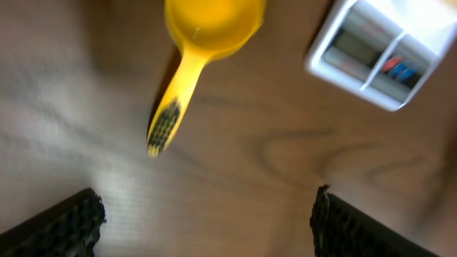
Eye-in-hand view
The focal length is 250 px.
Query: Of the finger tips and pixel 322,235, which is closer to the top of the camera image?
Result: The finger tips are nearer the top of the camera image than pixel 322,235.
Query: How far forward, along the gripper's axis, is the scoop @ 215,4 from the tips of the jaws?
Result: Approx. 12.9 cm.
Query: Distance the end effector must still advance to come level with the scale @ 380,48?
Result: Close to 17.0 cm.
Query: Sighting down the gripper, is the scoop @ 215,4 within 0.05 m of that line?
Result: No.
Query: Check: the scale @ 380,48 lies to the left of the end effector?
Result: No.
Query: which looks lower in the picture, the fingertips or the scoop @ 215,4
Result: The fingertips are lower in the picture.
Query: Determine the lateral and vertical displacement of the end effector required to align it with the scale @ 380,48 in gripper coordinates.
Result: Go 16.1 cm right and 2.6 cm up.
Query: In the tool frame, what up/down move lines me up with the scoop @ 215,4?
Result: Move the gripper 6.5 cm up.
